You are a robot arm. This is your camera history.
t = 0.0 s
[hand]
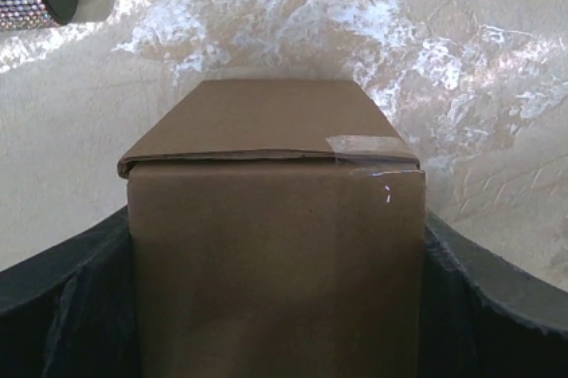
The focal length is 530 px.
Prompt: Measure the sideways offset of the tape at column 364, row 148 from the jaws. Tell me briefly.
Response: Close to 1.9 centimeters to the right.

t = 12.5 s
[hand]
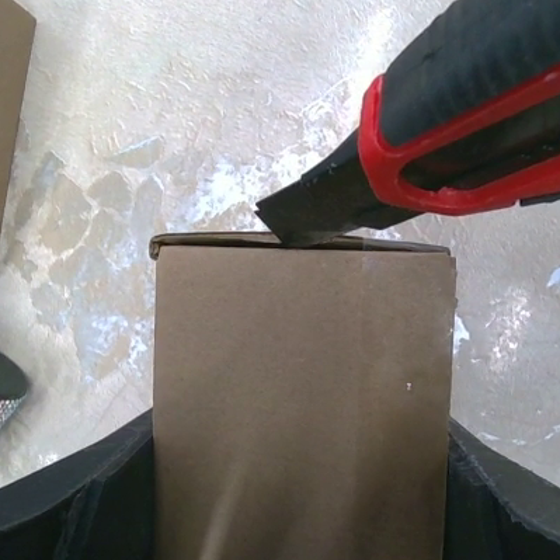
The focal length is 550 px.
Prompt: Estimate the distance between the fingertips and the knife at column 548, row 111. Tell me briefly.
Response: Something like 10.4 centimeters.

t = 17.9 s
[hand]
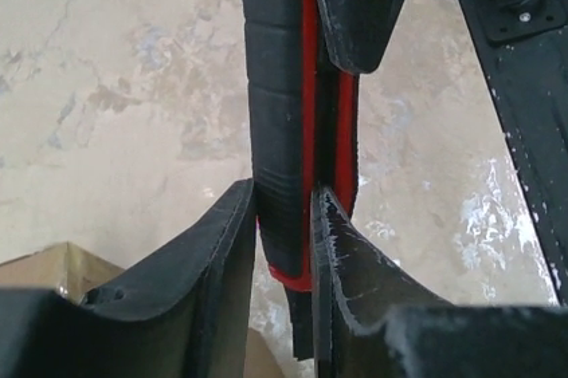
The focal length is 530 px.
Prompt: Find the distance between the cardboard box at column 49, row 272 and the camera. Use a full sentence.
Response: The camera is 36.7 centimeters from the cardboard box at column 49, row 272.

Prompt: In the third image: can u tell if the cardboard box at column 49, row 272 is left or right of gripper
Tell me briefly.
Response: Left for the cardboard box at column 49, row 272.

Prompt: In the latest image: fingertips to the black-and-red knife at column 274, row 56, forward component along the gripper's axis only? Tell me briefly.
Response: 1.2 centimeters or so.

